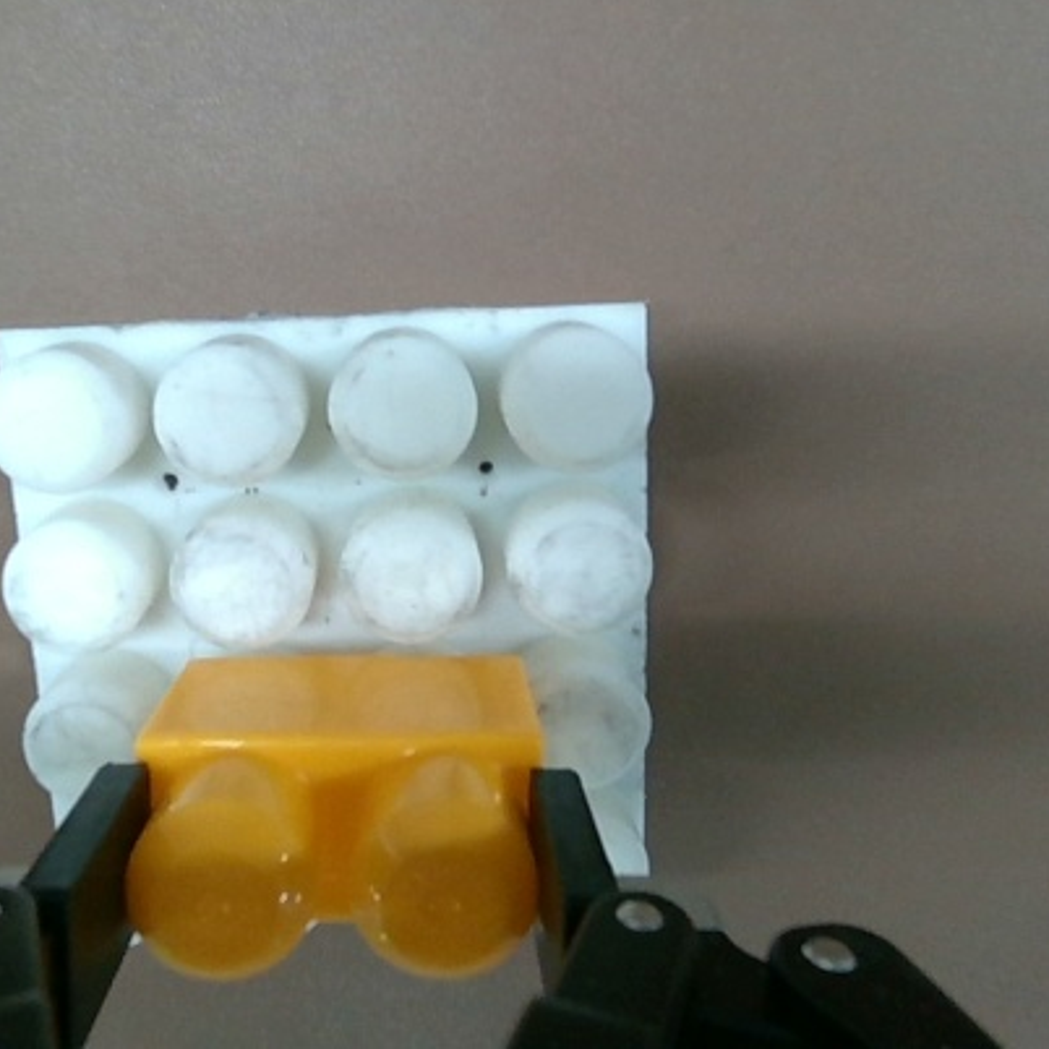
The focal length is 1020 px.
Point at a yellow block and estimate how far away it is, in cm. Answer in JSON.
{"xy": [350, 786], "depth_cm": 15.3}
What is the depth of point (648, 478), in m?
0.21
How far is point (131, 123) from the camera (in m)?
0.20
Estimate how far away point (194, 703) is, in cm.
16.6
